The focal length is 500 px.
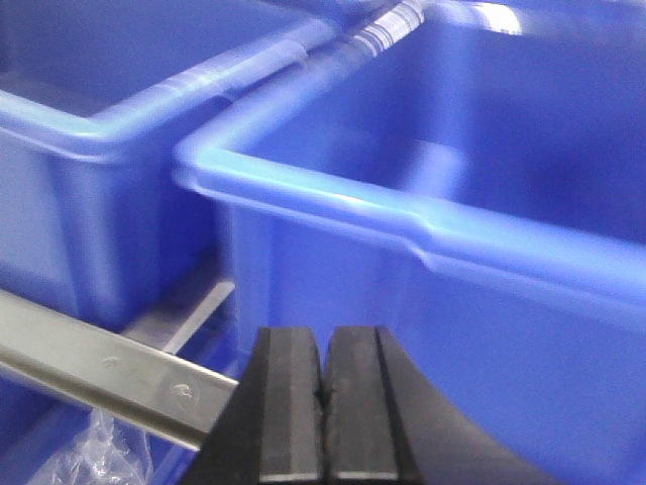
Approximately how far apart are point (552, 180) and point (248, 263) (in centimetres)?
44.3

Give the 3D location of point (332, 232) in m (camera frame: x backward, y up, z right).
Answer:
(-0.237, -0.003, 0.005)

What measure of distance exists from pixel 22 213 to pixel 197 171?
5.90 inches

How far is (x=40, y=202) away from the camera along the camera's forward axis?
30.4 centimetres

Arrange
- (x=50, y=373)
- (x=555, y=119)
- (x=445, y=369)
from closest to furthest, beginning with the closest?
(x=445, y=369) → (x=50, y=373) → (x=555, y=119)

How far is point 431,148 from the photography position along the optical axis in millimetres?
640

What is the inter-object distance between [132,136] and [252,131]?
6.7 centimetres

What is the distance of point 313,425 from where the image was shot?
0.266 feet

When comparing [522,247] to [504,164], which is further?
[504,164]

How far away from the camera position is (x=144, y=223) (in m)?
0.341

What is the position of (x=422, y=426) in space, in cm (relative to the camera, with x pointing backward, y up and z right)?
(-7.7, -3.1, 1.5)

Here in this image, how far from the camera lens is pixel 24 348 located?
36.6 cm

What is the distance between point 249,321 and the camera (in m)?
0.316

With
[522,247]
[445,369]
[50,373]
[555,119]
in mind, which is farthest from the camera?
[555,119]

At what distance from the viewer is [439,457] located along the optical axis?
0.069 m

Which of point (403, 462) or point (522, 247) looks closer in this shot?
point (403, 462)

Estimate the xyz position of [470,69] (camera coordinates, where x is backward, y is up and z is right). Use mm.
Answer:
(-568, 178, 168)

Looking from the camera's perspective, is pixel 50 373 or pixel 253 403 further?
pixel 50 373

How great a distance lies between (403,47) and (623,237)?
32.7cm

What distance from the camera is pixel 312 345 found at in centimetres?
10.5

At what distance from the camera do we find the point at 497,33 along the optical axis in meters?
0.544

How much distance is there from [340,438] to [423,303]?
179mm
